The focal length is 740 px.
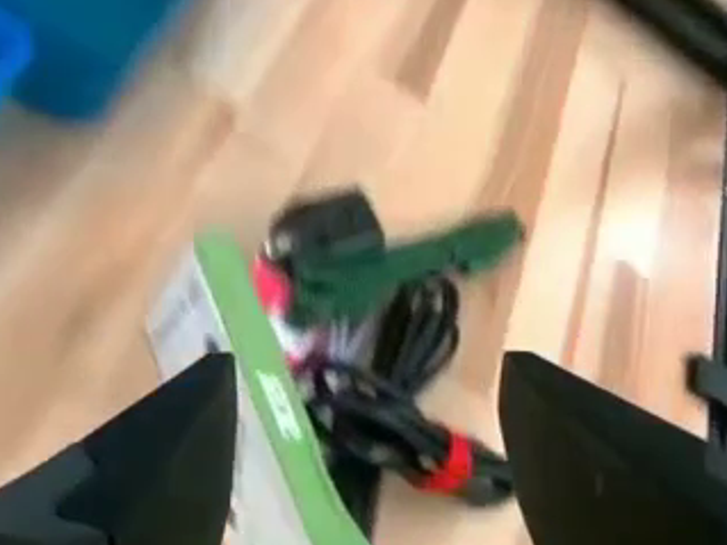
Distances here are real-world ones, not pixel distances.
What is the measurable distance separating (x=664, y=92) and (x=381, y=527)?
420 mm

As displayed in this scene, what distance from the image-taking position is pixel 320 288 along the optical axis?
29.7cm

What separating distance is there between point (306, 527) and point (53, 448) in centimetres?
11.1

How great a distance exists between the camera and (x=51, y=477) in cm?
6.6

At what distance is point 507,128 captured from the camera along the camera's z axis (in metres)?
0.467

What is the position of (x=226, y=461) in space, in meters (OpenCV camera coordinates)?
(-0.018, 0.024, 0.094)

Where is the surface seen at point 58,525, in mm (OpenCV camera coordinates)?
(-25, 20, 58)

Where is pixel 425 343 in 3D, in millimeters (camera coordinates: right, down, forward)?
(27, 32, 337)

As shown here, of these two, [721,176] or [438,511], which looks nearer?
[438,511]

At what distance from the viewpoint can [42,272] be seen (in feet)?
0.944

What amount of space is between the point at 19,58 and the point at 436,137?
9.55 inches

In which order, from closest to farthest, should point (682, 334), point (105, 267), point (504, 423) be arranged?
point (504, 423) → point (105, 267) → point (682, 334)

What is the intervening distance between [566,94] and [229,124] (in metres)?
0.257

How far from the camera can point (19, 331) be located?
10.81 inches

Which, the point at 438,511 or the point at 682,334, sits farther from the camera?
the point at 682,334

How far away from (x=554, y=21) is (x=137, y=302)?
1.268ft

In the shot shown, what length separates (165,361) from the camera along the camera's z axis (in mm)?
287

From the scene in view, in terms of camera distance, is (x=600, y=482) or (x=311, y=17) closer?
(x=600, y=482)

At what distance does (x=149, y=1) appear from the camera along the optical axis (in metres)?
0.369

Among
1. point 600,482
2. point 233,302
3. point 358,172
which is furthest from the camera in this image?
point 358,172

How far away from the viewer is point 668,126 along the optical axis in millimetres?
559

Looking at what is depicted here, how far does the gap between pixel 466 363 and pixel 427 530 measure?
8.6 centimetres

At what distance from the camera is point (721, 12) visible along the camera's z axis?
0.634m
